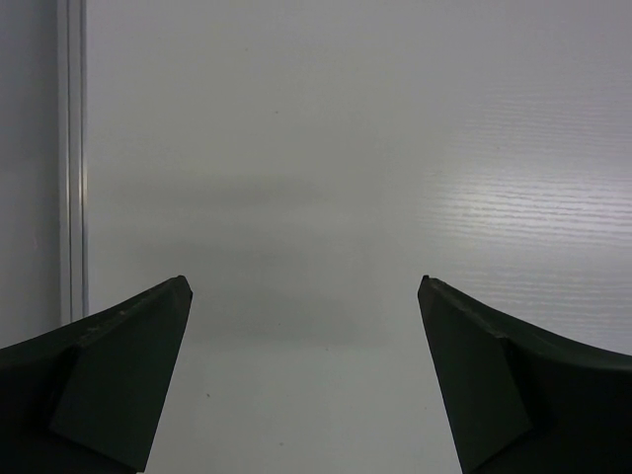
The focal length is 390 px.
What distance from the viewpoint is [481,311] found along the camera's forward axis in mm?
103

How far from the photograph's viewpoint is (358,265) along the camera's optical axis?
0.931 feet

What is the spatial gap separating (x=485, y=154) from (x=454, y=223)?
51 mm

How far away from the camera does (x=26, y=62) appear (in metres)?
0.335

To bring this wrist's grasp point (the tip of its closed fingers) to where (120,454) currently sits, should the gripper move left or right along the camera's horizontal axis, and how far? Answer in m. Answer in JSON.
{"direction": "left", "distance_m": 0.045}

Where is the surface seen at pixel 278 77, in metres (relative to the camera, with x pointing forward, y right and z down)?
(0.285, -0.030, -0.118)

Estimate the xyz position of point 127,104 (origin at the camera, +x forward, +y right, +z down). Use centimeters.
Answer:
(30.6, -15.3, -10.6)

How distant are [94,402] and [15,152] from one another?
35.0cm

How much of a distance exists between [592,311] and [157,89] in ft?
1.168

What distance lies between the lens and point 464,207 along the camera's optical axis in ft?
0.883

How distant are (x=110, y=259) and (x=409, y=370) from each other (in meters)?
0.254

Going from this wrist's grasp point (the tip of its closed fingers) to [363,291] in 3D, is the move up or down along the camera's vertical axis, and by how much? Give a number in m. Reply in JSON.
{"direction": "down", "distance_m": 0.021}

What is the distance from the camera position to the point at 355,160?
0.280m

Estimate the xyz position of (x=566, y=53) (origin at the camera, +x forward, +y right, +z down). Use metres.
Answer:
(0.253, 0.163, -0.121)

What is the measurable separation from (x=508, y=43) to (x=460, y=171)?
0.090 meters

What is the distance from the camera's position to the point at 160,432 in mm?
320

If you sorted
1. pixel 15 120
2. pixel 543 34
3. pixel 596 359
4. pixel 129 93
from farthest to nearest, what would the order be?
pixel 15 120 → pixel 129 93 → pixel 543 34 → pixel 596 359

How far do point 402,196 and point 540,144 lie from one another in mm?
97

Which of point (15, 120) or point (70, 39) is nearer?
point (70, 39)

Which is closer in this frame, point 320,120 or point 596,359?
point 596,359

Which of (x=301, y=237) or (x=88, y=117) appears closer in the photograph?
(x=301, y=237)

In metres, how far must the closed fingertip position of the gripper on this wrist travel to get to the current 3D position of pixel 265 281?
0.152

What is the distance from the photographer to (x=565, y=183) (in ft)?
0.845

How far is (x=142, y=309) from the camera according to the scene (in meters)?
0.113

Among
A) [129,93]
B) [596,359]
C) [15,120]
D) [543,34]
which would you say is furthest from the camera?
[15,120]

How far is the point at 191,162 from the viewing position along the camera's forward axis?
0.300 m

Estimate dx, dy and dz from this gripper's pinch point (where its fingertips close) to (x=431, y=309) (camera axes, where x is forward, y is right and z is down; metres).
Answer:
(-0.013, 0.046, 0.007)
